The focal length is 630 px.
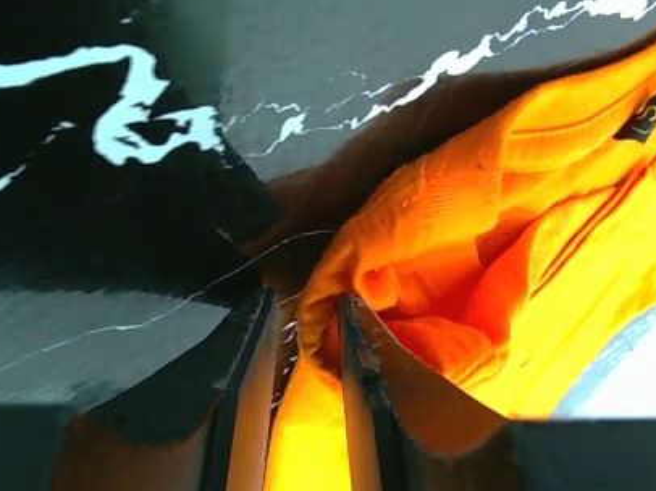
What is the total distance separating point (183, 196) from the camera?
0.111 meters

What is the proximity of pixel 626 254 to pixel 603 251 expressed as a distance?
5.1 centimetres

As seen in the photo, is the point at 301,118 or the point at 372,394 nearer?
the point at 372,394

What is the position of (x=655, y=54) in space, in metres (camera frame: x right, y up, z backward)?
(0.095, 0.056, -0.182)

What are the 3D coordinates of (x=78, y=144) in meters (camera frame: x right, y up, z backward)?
(-0.036, 0.015, -0.090)

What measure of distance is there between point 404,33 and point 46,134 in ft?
0.216

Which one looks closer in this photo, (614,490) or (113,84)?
(614,490)

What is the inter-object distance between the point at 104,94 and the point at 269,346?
0.069 meters

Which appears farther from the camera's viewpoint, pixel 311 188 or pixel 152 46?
pixel 311 188

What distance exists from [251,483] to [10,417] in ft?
0.301

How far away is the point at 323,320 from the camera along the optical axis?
16.1 cm

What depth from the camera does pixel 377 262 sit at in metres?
0.153

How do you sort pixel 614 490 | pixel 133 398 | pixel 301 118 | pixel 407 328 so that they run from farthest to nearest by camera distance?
pixel 407 328 → pixel 301 118 → pixel 133 398 → pixel 614 490

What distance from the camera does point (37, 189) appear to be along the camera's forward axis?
9.1 cm

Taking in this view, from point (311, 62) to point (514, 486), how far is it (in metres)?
0.083

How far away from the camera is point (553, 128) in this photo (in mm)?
169

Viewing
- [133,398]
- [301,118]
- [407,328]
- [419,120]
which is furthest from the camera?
[407,328]

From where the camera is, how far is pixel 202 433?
0.221ft

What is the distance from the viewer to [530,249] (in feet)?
0.659

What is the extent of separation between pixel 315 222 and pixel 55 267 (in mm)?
58

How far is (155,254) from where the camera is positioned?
0.117 m

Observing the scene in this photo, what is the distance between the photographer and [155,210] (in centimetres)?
10.9

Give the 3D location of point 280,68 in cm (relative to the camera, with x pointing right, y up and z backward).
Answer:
(-0.8, 2.9, -10.3)
